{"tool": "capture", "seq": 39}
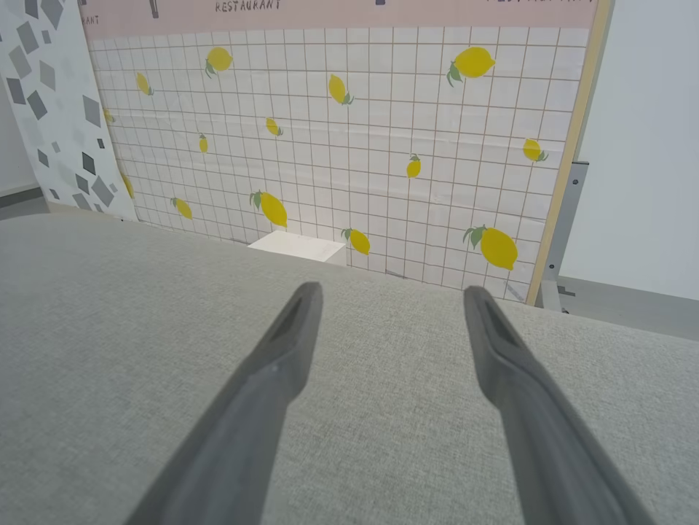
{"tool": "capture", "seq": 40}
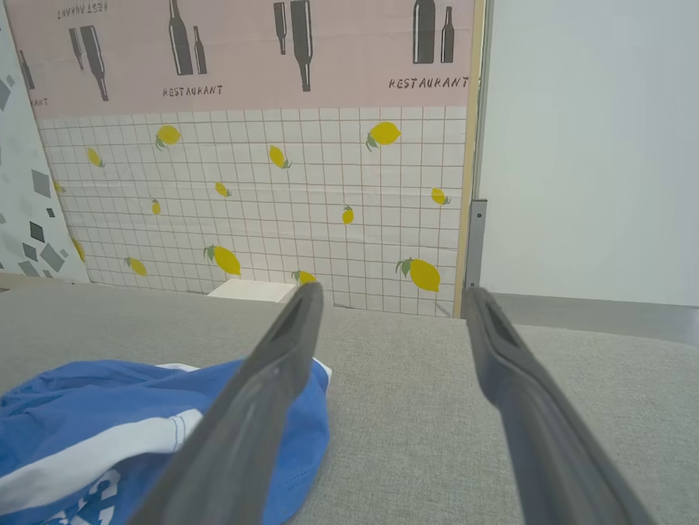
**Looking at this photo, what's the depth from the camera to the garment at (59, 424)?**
242 millimeters

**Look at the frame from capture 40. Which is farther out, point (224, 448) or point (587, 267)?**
point (587, 267)

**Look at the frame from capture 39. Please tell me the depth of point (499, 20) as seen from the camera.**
593 millimeters

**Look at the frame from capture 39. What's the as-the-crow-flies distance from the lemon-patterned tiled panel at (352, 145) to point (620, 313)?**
783 millimeters

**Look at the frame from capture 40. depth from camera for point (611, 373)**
330 millimeters

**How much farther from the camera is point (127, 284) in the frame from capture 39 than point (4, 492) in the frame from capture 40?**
137 millimeters

